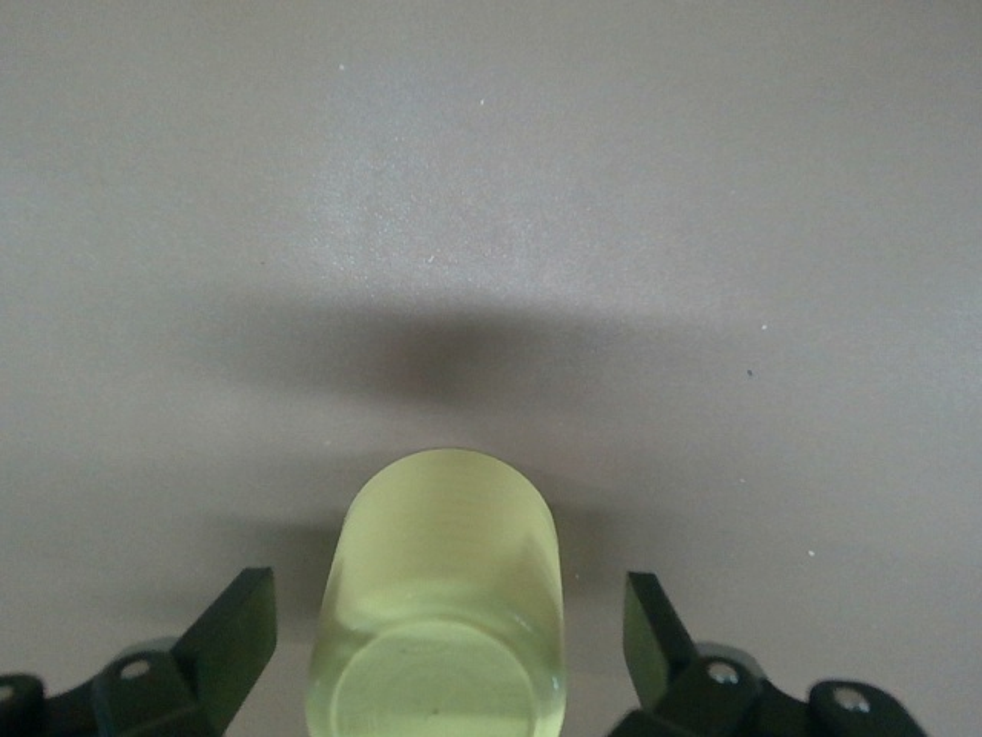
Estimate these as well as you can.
The distance from the gripper fingertips to the yellow cup is what?
=> 4.5 cm from the fingertips.
